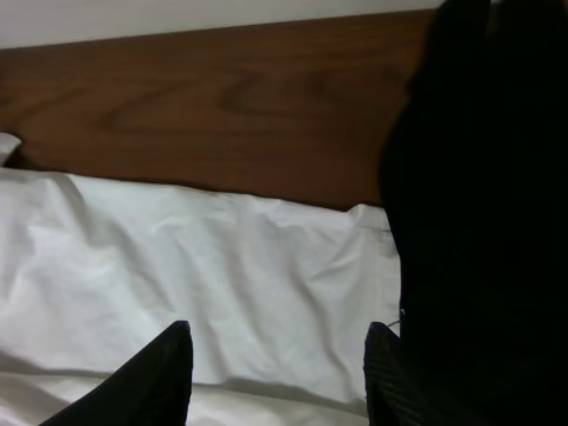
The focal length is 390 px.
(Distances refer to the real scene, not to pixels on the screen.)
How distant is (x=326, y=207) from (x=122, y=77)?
0.878ft

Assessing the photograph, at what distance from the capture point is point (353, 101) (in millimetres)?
385

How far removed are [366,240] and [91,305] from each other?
10.26 inches

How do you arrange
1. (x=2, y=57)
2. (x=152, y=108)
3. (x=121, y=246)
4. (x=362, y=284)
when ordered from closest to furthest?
1. (x=362, y=284)
2. (x=121, y=246)
3. (x=152, y=108)
4. (x=2, y=57)

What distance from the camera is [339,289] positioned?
338 mm

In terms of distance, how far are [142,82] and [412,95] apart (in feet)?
0.932

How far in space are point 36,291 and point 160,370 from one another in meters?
0.367

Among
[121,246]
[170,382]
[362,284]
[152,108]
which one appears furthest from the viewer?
[152,108]

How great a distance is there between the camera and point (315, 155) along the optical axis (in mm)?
374

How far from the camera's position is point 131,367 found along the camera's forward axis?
6.9 centimetres

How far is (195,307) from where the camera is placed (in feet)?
1.133

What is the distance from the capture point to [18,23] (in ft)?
1.343

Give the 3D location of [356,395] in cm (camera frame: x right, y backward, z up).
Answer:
(6.0, -31.4, -15.0)

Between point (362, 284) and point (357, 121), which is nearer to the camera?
point (362, 284)

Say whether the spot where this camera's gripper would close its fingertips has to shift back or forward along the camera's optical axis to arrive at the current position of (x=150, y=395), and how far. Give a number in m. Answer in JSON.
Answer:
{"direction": "back", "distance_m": 0.031}

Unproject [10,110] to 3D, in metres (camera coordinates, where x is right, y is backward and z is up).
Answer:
(-0.306, -0.421, 0.115)

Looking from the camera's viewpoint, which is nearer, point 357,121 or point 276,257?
point 276,257

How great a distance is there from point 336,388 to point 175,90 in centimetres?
33.2

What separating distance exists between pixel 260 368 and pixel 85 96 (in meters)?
0.340

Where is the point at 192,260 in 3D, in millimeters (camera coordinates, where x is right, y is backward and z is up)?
(-85, -357, -45)

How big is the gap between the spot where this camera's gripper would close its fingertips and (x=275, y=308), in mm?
249

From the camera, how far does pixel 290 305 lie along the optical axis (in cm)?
33.8

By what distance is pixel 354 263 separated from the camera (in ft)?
1.124

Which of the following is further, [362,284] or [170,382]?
[362,284]

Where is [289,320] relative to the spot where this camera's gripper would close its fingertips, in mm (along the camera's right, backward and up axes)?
(6, -240, -59)

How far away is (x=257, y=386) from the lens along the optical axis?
0.323 meters

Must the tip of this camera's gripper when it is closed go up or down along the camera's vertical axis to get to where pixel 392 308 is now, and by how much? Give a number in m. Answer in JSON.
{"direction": "down", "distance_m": 0.047}
